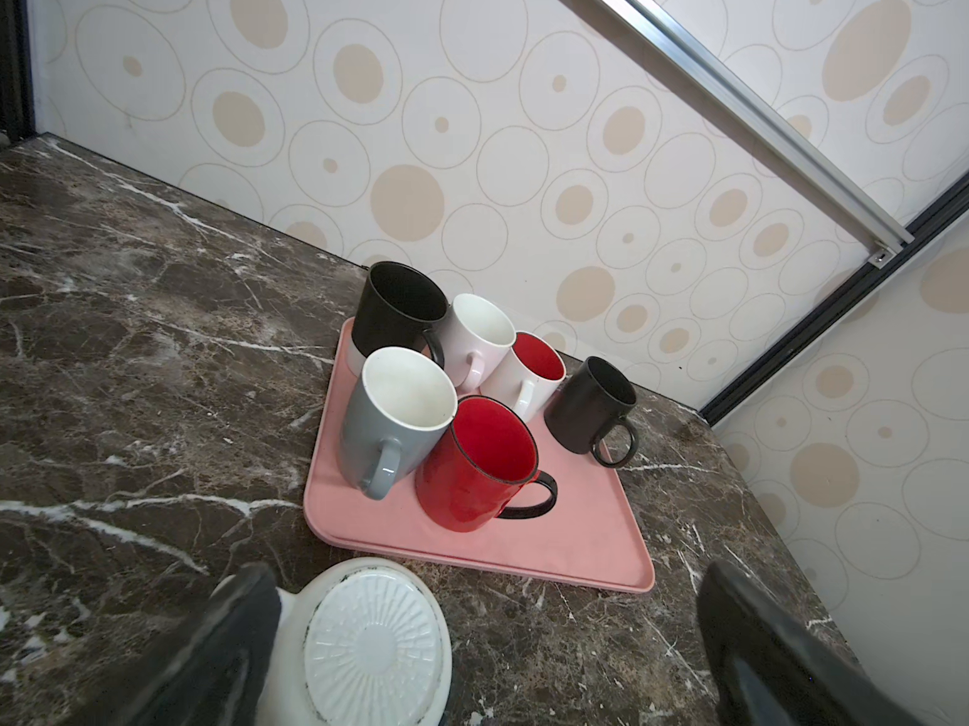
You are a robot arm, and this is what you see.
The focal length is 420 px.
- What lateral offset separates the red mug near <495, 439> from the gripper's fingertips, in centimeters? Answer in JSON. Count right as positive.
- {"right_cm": 1.2}
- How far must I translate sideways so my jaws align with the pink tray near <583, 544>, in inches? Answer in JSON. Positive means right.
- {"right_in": 4.2}
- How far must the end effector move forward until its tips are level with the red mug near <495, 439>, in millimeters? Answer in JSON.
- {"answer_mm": 265}
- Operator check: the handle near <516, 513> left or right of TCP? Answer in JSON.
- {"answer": "right"}
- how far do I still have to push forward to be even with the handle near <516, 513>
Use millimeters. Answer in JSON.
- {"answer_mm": 225}
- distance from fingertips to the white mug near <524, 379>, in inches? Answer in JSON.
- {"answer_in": 15.5}
